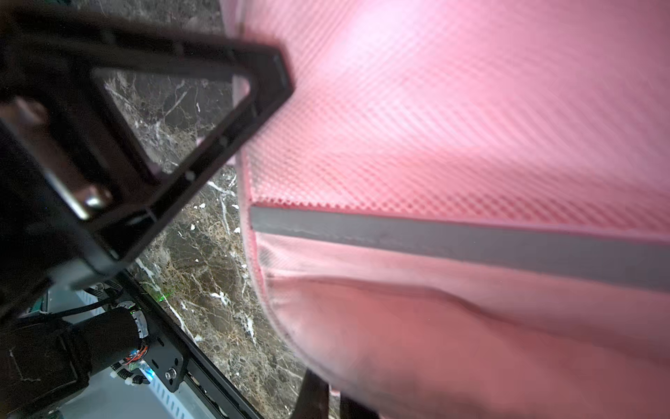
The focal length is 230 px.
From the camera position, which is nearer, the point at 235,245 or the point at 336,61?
the point at 336,61

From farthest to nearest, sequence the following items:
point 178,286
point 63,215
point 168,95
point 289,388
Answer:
point 178,286 → point 168,95 → point 289,388 → point 63,215

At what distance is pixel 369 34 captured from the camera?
0.059m

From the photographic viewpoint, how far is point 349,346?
7.5 centimetres

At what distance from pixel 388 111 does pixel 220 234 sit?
9.50 inches

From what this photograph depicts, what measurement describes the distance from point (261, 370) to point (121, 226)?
0.240 metres

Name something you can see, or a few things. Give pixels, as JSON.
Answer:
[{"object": "bulging bag", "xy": [471, 326]}]

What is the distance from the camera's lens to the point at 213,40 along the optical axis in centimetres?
6.4

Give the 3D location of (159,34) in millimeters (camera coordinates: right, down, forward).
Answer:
(-45, -44, 60)

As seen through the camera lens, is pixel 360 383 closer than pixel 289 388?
Yes

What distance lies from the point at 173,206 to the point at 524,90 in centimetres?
9.5

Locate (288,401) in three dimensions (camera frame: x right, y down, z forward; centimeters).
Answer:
(-4.6, 17.7, 24.1)

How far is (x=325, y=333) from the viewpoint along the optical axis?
80 millimetres

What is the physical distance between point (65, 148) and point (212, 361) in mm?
300

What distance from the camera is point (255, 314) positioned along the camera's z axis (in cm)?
24.6

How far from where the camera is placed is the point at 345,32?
2.41 inches

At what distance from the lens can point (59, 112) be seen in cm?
5.7

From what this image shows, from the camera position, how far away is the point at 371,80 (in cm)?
6.1
